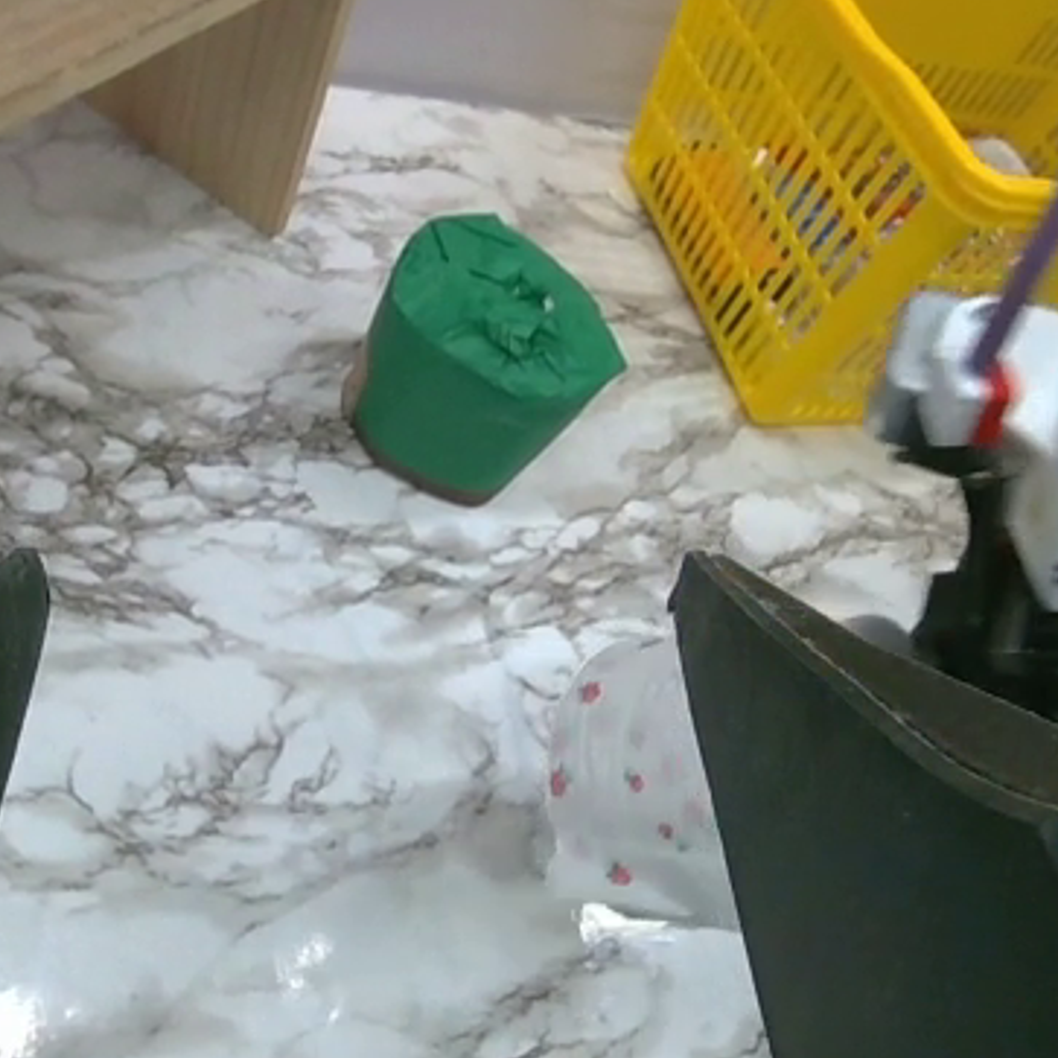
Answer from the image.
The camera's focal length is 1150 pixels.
Q: If the held roll at pixel x=645, y=785 is to end up where the green roll at pixel x=476, y=351 is now, must it go right or left in the camera view?
A: left
Q: To grab the held roll at pixel x=645, y=785 from the side while staying clear of the green roll at pixel x=476, y=351, approach from its left or right side, camera's view?
A: right
